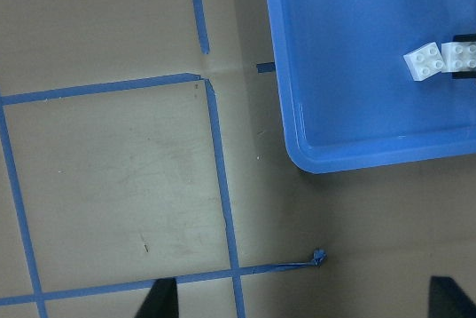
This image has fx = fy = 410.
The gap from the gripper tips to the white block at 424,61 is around 35.5cm.
